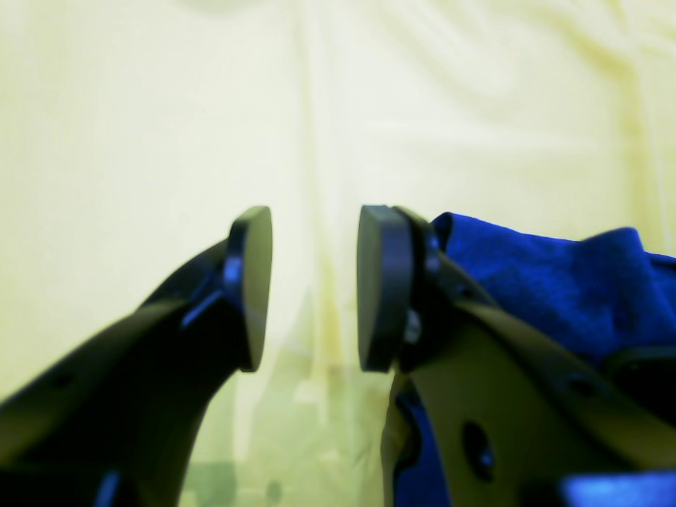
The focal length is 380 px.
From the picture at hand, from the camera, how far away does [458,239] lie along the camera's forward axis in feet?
0.73

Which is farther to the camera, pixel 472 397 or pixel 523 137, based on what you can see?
pixel 523 137

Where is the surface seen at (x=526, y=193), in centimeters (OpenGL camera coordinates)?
(12.7, 4.1, -26.2)

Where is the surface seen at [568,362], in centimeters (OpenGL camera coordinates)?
(3.9, -1.8, -6.5)

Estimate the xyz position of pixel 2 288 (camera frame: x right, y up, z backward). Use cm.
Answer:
(-16.1, -1.7, -17.8)

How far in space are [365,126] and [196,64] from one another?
0.336ft

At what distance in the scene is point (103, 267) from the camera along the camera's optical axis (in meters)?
0.19

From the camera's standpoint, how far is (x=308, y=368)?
0.21 meters

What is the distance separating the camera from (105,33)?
0.666 ft

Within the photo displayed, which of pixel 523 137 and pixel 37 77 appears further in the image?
pixel 523 137

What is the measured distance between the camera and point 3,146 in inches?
7.26

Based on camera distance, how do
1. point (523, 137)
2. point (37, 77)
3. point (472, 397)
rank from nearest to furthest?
point (472, 397), point (37, 77), point (523, 137)

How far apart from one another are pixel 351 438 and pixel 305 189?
0.14 meters

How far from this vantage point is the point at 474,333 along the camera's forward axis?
7.5cm

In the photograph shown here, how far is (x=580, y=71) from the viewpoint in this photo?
0.937 ft

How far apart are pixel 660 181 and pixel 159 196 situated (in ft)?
1.16

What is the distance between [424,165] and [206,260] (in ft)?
0.60

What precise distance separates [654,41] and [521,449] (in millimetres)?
390

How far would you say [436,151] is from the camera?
0.25 metres

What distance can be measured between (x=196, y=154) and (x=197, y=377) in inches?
6.05

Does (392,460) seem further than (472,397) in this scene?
Yes

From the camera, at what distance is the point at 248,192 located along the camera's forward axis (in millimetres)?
212

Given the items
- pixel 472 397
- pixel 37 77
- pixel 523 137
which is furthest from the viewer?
pixel 523 137
